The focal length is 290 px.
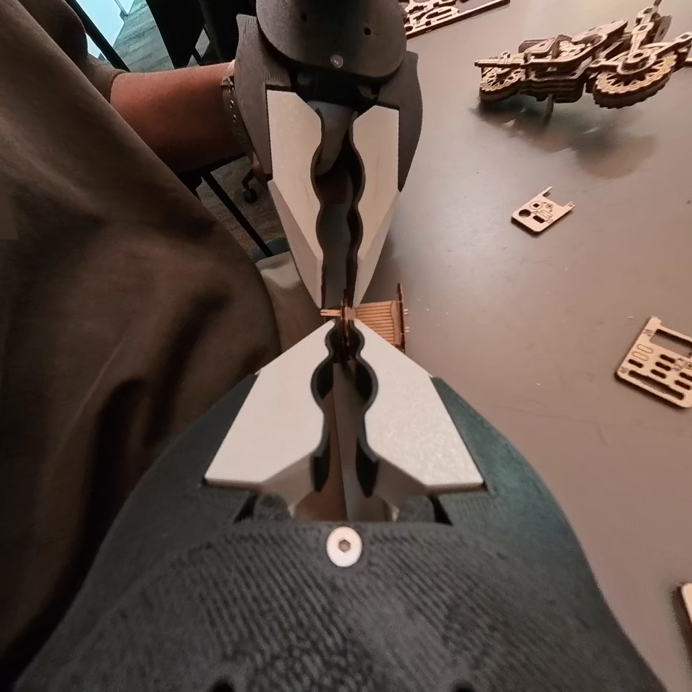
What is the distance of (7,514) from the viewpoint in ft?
0.406

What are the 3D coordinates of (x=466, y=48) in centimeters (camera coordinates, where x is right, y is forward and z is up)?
(11.5, 27.6, 28.3)

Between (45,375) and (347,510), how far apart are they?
0.555 ft

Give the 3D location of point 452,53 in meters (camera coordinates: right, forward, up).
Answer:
(0.102, 0.278, 0.280)

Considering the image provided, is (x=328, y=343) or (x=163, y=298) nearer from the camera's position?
(x=328, y=343)

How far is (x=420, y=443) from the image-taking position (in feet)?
0.238

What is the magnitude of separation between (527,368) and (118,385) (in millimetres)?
224

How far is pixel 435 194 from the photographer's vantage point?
21.9 cm

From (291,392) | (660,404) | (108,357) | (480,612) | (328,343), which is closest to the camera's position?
(480,612)

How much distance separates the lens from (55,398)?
0.147m

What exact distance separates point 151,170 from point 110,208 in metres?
0.046

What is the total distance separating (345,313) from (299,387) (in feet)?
0.229

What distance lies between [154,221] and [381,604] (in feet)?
0.903

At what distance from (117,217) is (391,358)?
0.229 metres

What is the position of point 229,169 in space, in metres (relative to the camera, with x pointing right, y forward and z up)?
(-0.648, 1.620, 0.986)

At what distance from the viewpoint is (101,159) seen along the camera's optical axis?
7.98 inches

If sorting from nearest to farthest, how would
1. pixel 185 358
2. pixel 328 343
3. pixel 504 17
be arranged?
pixel 328 343 → pixel 185 358 → pixel 504 17

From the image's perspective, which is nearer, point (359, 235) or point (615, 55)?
point (359, 235)

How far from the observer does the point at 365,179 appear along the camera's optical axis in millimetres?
147

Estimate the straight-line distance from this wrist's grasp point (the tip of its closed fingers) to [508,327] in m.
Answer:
0.094

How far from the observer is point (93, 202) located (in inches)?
7.75

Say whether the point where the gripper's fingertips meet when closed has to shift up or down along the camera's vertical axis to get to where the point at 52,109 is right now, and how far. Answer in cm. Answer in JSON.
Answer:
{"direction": "up", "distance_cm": 13.6}

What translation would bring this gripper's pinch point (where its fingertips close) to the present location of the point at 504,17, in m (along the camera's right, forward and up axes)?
(0.151, 0.125, 0.300)

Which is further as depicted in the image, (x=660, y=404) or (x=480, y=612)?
(x=660, y=404)

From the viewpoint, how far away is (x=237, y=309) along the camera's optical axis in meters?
0.239

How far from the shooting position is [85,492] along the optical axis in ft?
0.482

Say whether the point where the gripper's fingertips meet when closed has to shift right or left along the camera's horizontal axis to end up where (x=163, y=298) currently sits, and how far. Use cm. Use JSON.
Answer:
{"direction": "left", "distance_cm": 12.6}
